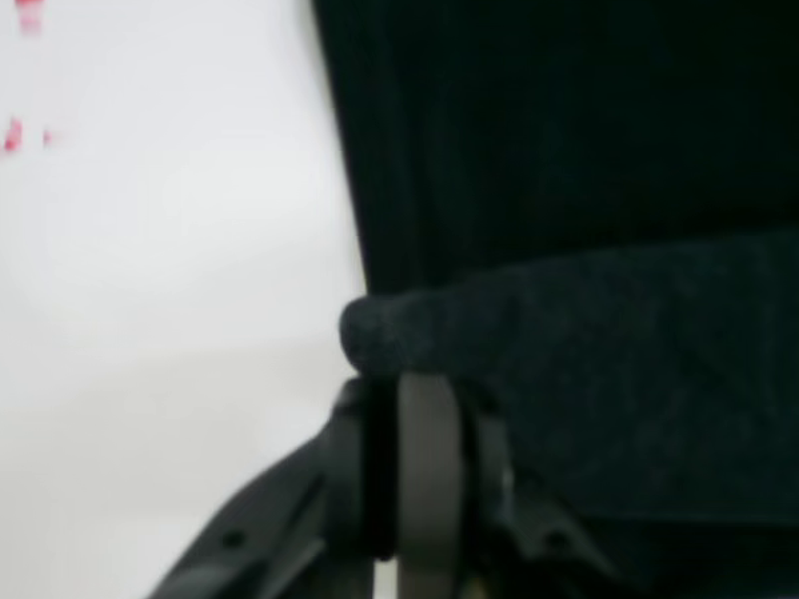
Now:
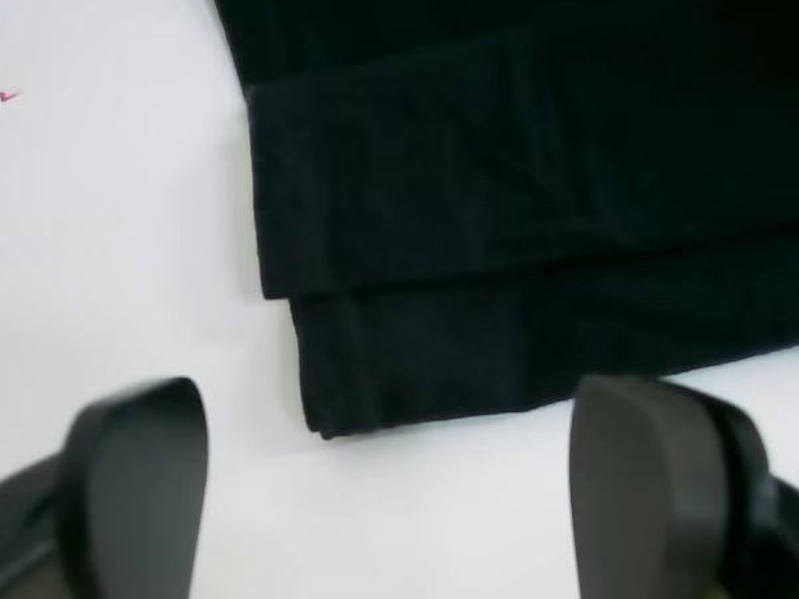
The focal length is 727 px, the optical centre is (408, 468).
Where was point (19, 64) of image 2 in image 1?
[70, 98]
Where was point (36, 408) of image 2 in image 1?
[72, 511]
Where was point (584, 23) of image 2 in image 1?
[755, 192]
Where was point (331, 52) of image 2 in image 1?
[460, 168]
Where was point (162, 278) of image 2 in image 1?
[235, 389]
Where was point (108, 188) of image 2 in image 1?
[175, 274]
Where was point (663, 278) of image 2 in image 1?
out of view
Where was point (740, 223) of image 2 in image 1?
out of view
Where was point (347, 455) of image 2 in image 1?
out of view
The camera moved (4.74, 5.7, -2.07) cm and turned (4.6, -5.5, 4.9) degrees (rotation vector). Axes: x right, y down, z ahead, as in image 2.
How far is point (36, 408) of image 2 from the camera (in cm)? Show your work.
Match in image 1: (72, 511)
Lens distortion: small
Corrected for the turn = (72, 511) rotated by (-4.6, 5.5, -4.9) degrees = (158, 592)
Disparity in y = 592 − 408 = 184 px
Pixels from centre = 592 − 468 = 124 px
Depth = (focal length × move down − pixels from centre × move ahead) ÷ disparity = (727 × 5.7 − 124 × (-2.07)) ÷ 184 = (4143.9 − (-256.68)) ÷ 184 = 4400.58 ÷ 184 = 23.9 cm
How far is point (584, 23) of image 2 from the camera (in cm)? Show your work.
Match in image 1: (755, 192)
Lens distortion: small
Corrected for the turn = (755, 192) rotated by (-4.6, 5.5, -4.9) degrees = (810, 213)
Disparity in x = 810 − 584 = 226 px
Pixels from centre = 810 − 408 = 402 px
Depth = (focal length × move right − pixels from centre × move ahead) ÷ disparity = (727 × 4.74 − 402 × (-2.07)) ÷ 226 = (3445.98 − (-832.14)) ÷ 226 = 4278.12 ÷ 226 = 18.9 cm
